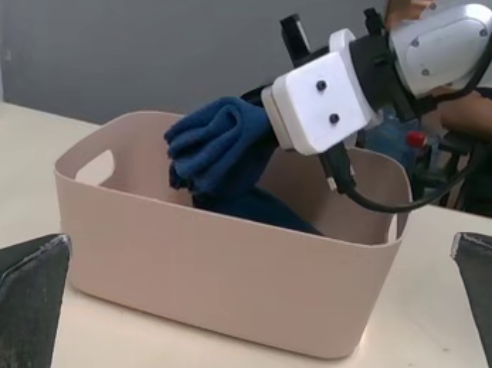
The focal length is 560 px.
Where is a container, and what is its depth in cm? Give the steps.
Location: (272, 286)
Edge pixels: (57, 182), (383, 282)
Span in the image = √((383 − 57)² + (282 − 182)²) = 341 px
Real span ≈ 20.9 cm
Depth = focal length × real span / span in the image = 560 × 20.9 / 341 = 34.3 cm
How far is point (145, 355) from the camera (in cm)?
35.6
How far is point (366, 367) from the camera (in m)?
0.36
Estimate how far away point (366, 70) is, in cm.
32.1
